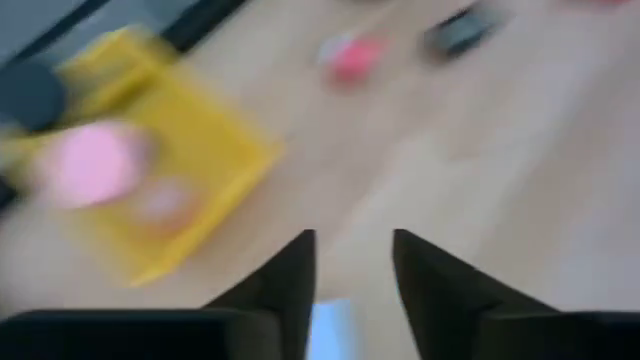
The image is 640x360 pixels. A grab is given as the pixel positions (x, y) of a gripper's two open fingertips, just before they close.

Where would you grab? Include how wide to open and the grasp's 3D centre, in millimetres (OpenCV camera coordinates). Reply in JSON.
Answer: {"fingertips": [[326, 67], [374, 56]], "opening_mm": 44, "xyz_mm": [24, -106, 282]}

